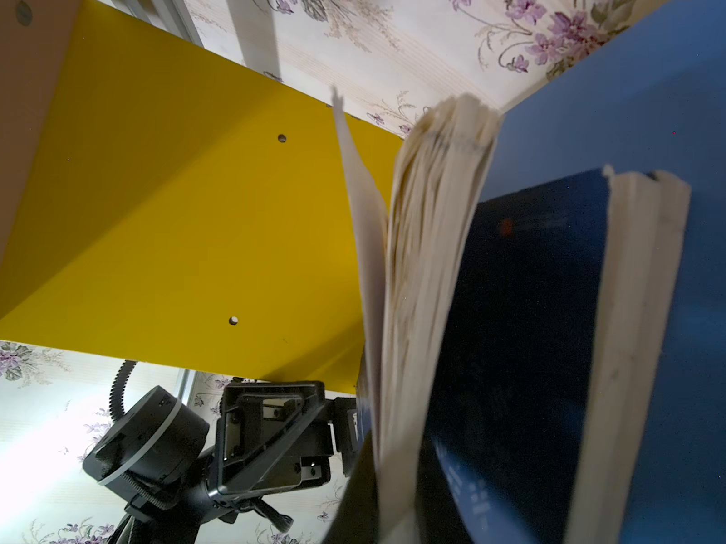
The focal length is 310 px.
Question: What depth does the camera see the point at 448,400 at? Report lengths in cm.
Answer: About 13.0 centimeters.

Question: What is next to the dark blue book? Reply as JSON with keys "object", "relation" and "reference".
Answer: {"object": "book with rippled pages", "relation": "next to", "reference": "dark blue book"}

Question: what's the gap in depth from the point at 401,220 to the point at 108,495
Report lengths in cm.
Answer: About 58.5 centimeters.

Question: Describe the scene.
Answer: Two worn books stand side by side between painted panels, seen from a tilted, close-up view. A black mechanical device is at the lower left, and floral wallpaper shows behind everything. A bright glare washes out the lower left edge.

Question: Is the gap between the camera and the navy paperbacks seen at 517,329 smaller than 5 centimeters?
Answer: No.

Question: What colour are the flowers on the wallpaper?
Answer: The flowers on the wallpaper are purple.

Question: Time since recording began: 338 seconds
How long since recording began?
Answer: 338 seconds

